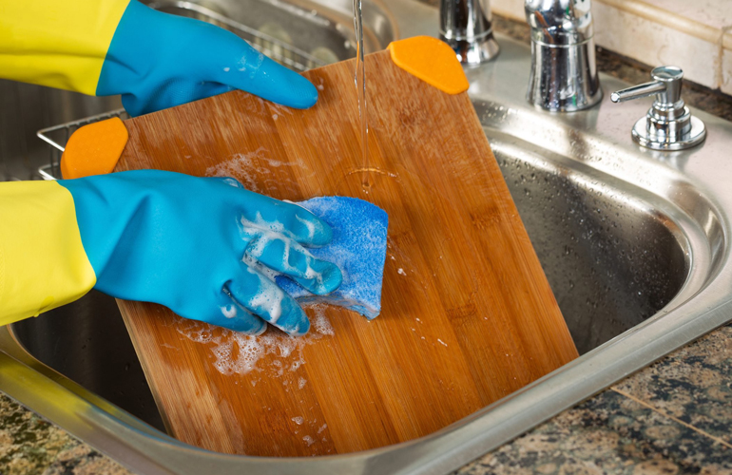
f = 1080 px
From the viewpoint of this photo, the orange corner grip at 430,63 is 81.7 cm away.
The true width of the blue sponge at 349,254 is 7.6 cm.
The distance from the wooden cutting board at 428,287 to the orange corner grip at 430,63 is 17.2 cm.
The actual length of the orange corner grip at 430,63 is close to 6.6 cm.
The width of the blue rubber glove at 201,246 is 9.2 cm.
